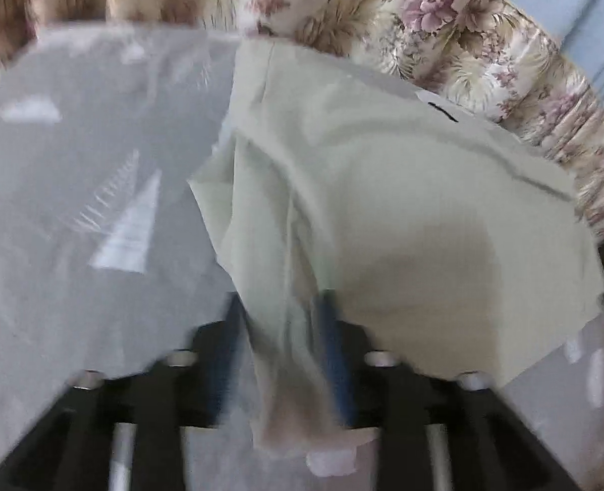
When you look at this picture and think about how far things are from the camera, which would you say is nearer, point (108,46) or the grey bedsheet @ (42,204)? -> The grey bedsheet @ (42,204), it seems.
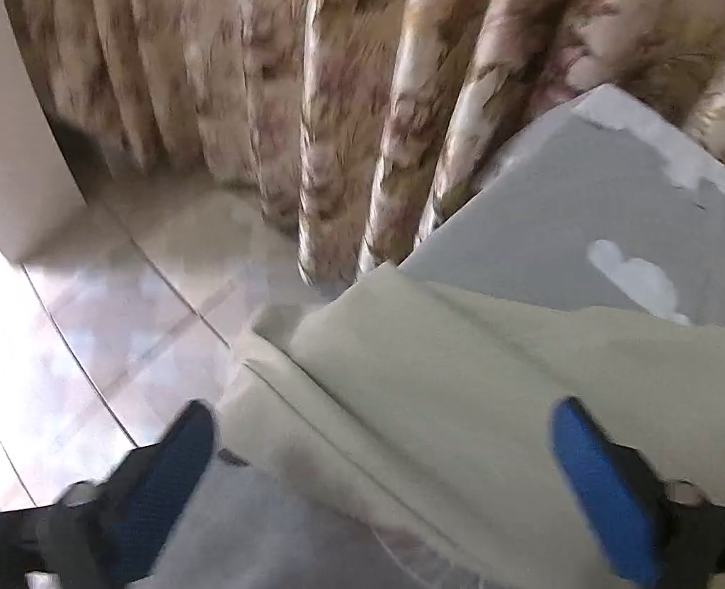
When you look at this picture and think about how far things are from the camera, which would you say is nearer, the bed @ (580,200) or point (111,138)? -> The bed @ (580,200), it seems.
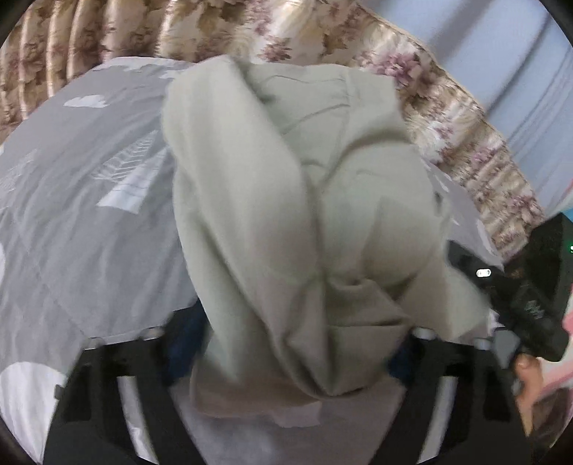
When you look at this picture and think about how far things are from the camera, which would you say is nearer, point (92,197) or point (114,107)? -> Point (92,197), it seems.
